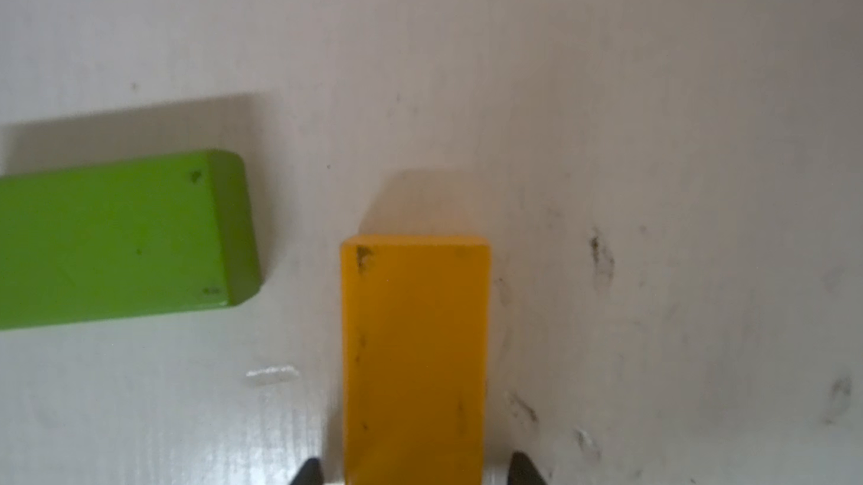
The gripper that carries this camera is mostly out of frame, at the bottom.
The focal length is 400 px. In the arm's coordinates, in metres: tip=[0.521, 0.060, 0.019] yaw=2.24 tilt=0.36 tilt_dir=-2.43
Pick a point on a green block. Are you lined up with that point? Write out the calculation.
Green block: at (95, 239)
Where the gripper would land: (405, 483)
Offset right in the image ~ -0.058 m
Offset up in the image ~ 0.055 m
Image right, in the arm's axes = (cos(yaw), sin(yaw)) = (cos(2.24), sin(2.24)) = (-0.620, 0.784)
Image up, in the arm's axes = (-sin(yaw), cos(yaw)) = (-0.784, -0.620)
Move = offset right * image right + offset up * image up = -0.058 * (-0.620, 0.784) + 0.055 * (-0.784, -0.620) = (-0.007, -0.080) m
New position = tip + move = (0.521, 0.060) + (-0.007, -0.080) = (0.514, -0.020) m
Distance to move = sqrt((-0.007)**2 + (-0.080)**2) = 0.080 m
Lined up (within 0.02 m)? 0.080 >= 0.02, so no
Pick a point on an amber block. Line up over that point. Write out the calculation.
Amber block: at (414, 367)
Where the gripper would land: (405, 483)
Offset right in the image ~ 0.002 m
Offset up in the image ~ 0.034 m
Image right, in the arm's axes = (cos(yaw), sin(yaw)) = (cos(2.24), sin(2.24)) = (-0.620, 0.784)
Image up, in the arm's axes = (-sin(yaw), cos(yaw)) = (-0.784, -0.620)
Move = offset right * image right + offset up * image up = 0.002 * (-0.620, 0.784) + 0.034 * (-0.784, -0.620) = (-0.028, -0.020) m
New position = tip + move = (0.521, 0.060) + (-0.028, -0.020) = (0.493, 0.040) m
Distance to move = sqrt((-0.028)**2 + (-0.020)**2) = 0.034 m
Lined up already (within 0.02 m)? 0.034 >= 0.02, so no
